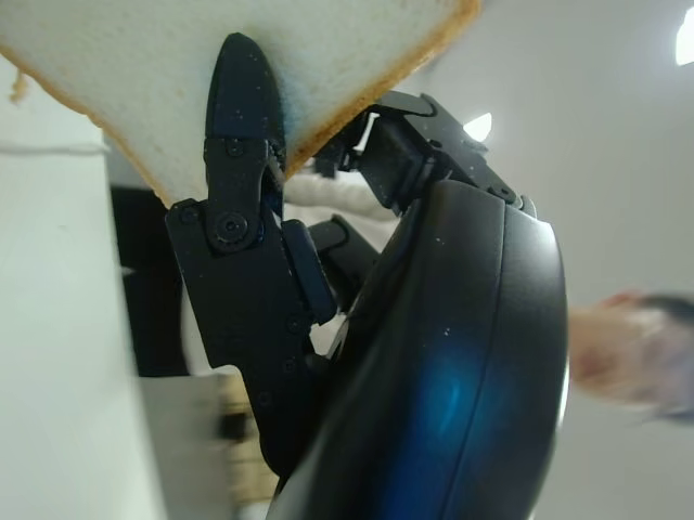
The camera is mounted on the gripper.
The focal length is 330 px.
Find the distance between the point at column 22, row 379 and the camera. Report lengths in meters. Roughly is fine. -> 0.26 meters
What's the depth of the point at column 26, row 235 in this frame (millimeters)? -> 280 millimeters
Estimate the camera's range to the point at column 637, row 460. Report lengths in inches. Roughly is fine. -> 50 inches
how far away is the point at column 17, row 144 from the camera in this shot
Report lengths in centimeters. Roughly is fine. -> 28 centimeters
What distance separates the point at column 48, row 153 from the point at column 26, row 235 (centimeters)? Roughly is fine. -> 9 centimeters
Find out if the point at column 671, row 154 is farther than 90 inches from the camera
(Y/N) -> N
